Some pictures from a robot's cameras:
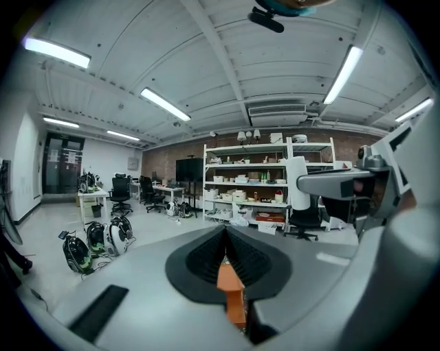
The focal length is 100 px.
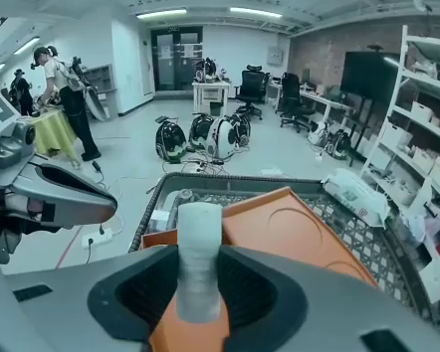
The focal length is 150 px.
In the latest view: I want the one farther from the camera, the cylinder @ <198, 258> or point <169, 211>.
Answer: point <169, 211>
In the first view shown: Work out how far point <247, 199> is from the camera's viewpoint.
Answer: ~2.29 meters
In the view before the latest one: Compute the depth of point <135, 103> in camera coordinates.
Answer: ~1.58 meters
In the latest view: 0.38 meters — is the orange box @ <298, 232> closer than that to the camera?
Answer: yes
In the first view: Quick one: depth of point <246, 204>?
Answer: ~2.13 meters
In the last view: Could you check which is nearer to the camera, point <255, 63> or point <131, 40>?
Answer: point <131, 40>
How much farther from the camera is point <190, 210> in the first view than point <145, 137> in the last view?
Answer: 0.55 meters
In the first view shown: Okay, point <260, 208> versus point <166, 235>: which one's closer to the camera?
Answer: point <166, 235>
